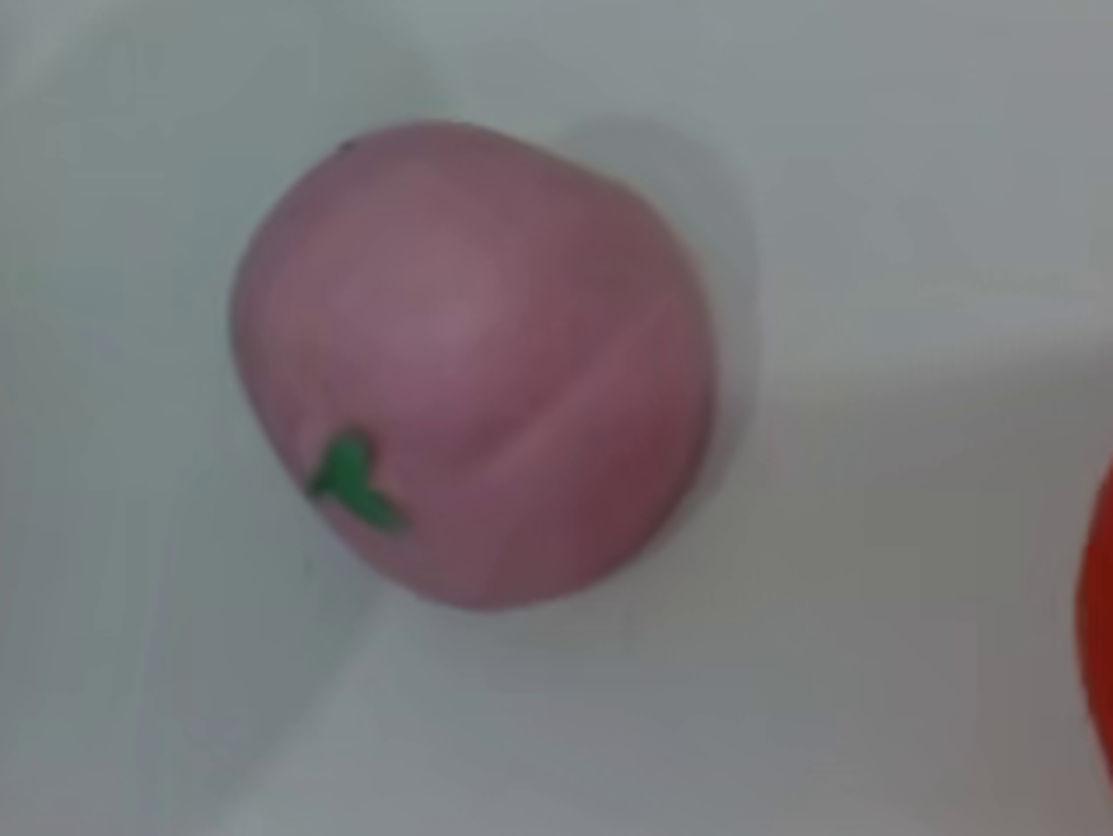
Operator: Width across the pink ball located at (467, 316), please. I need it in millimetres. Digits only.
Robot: 61
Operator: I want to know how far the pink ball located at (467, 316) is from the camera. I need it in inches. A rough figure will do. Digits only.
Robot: 10
